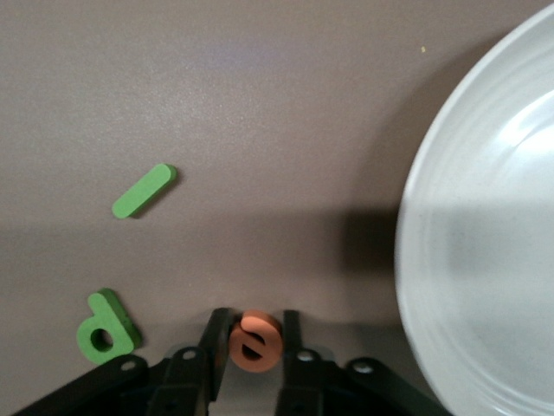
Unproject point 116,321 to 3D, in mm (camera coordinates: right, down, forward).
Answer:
(-75, 51, 153)

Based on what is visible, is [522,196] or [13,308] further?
[13,308]

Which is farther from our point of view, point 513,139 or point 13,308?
point 13,308

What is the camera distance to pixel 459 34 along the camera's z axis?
141 mm

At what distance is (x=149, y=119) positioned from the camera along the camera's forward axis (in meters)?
0.151

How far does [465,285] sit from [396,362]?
4.8 centimetres

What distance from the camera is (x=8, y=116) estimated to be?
153 mm

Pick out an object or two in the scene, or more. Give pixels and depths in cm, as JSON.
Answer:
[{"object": "beige plate", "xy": [417, 251], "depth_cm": 13.7}]

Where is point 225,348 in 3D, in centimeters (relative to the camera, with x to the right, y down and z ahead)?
(-2.4, 6.2, 14.8)

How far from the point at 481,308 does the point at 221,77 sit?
154mm

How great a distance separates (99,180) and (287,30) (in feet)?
0.355

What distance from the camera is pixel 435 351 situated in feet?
0.451

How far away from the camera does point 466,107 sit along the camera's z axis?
12.8 centimetres

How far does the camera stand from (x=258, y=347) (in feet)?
0.489

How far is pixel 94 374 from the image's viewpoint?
0.106 m

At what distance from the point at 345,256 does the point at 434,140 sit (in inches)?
2.42

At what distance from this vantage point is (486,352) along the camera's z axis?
0.148 m
